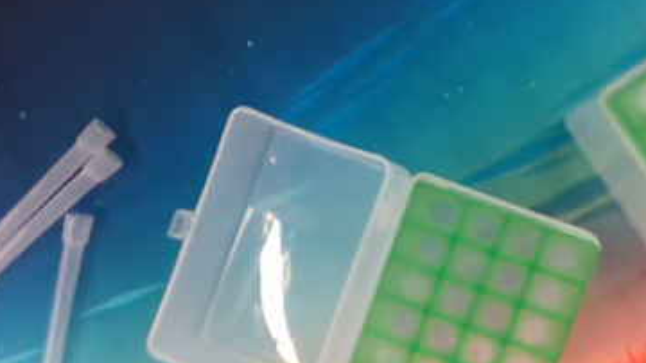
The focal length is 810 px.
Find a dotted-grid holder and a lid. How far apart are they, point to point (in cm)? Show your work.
Dotted-grid holder: pixel (481, 292), depth ≈ 34.8 cm
Lid: pixel (280, 257), depth ≈ 48.2 cm
Gap in the image plane ≈ 10.6 cm
Depth gap = 48.2 - 34.8 = 13.4 cm
Total distance = √(gap in the image plane² + depth gap²) = √(10.6² + 13.4²) = 17.1 cm
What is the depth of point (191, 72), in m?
0.484
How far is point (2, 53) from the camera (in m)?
0.488
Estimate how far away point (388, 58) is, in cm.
48.0
